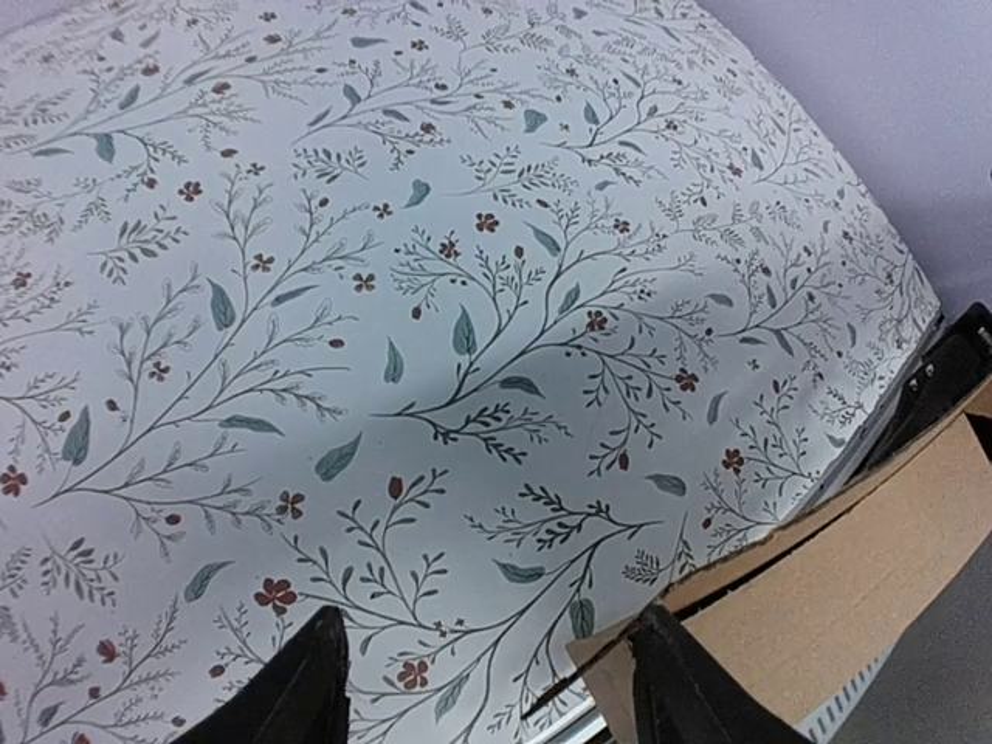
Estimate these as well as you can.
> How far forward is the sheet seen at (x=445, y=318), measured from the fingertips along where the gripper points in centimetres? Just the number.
22.6
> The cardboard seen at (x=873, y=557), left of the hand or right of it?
right
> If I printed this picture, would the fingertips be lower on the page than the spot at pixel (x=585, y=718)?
no
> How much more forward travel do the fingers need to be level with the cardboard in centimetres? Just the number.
3.3
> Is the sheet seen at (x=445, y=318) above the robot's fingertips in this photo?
yes
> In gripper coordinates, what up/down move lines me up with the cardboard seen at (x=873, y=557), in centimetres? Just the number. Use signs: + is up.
-2.6
